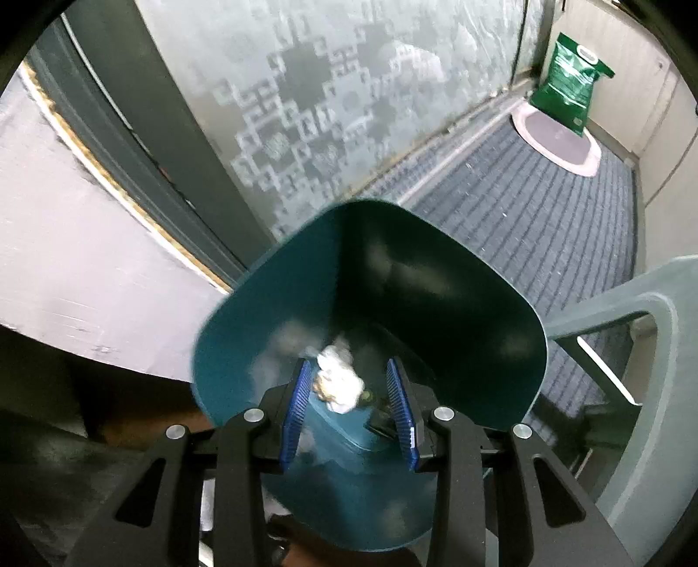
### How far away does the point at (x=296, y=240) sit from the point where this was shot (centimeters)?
21.5 cm

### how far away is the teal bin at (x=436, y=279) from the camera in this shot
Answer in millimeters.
245 mm

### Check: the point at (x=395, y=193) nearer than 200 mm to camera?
no

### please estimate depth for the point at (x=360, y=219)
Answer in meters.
0.234 m

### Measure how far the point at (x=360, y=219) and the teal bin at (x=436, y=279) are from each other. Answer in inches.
3.6 in

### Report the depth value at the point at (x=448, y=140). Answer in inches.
19.5 in

